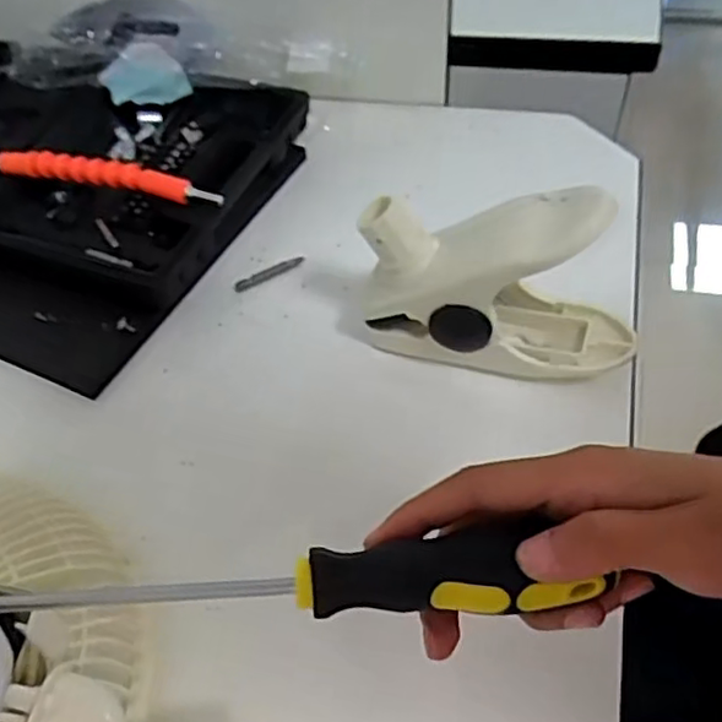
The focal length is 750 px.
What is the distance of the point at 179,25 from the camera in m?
0.56

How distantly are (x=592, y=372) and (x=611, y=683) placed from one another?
163mm

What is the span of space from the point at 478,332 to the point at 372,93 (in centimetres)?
27.8

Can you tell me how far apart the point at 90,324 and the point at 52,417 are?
6.3cm

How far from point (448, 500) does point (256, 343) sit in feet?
0.73

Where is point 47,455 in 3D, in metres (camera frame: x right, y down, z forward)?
(-0.173, 0.053, 0.401)

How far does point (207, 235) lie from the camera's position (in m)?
0.47

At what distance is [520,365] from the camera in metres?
0.41

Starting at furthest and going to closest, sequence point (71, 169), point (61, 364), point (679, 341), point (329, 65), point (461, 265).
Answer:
point (679, 341)
point (329, 65)
point (71, 169)
point (61, 364)
point (461, 265)

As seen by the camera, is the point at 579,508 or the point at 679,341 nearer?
the point at 579,508

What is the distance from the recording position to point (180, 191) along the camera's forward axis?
0.47m

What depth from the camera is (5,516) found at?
320mm

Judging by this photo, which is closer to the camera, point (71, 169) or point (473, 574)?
point (473, 574)

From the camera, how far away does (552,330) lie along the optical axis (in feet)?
1.42

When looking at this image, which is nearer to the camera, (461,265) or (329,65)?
(461,265)

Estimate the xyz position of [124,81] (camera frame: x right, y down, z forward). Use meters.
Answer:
(-0.176, -0.206, 0.563)

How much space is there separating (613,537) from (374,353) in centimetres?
22.9

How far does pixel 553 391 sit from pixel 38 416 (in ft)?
0.95

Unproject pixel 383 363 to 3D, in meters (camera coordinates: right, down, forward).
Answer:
(0.012, 0.003, 0.434)

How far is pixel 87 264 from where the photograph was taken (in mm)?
446

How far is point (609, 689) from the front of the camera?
11.30 inches

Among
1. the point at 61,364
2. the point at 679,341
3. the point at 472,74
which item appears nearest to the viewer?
the point at 61,364

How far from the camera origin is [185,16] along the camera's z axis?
56.6 centimetres
